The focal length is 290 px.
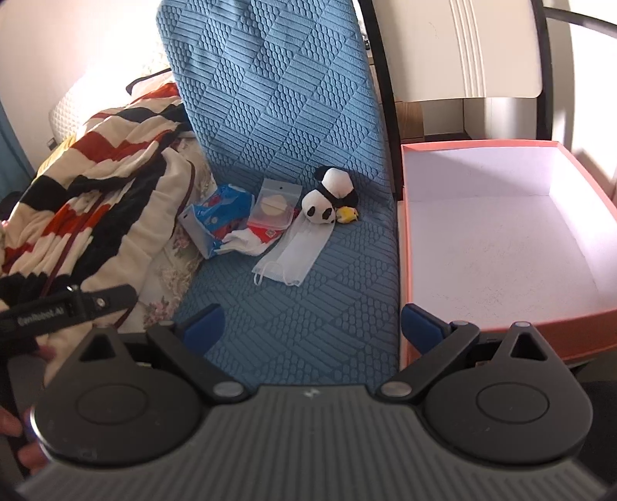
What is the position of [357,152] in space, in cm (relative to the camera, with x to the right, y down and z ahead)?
(7.7, -16.4, 48.4)

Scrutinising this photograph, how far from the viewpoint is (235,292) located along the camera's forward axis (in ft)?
1.43

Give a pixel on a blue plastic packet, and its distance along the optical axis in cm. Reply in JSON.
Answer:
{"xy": [210, 216], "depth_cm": 50.3}

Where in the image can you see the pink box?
[495,257]

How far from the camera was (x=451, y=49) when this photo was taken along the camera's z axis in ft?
1.13

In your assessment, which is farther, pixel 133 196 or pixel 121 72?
pixel 121 72

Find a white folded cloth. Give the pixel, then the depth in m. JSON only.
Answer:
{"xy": [247, 239], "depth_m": 0.481}

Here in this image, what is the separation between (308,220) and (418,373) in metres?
0.45

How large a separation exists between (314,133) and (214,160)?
0.21m

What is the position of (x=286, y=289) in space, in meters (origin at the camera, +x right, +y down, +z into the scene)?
(-0.039, 0.065, 0.410)

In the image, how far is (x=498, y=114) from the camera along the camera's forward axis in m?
0.81

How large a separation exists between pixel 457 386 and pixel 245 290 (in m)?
0.41

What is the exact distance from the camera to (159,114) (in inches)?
24.59

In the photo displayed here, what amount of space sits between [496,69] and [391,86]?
0.20m

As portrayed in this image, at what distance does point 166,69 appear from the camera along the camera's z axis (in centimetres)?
102.3

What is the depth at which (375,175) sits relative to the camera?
0.49 metres

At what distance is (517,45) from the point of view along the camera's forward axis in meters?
0.30

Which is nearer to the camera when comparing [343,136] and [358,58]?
[358,58]

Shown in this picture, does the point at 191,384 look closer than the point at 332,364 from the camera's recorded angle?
Yes

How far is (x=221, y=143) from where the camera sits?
52.1 centimetres

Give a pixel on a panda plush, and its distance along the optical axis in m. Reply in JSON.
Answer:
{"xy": [332, 197], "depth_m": 0.483}
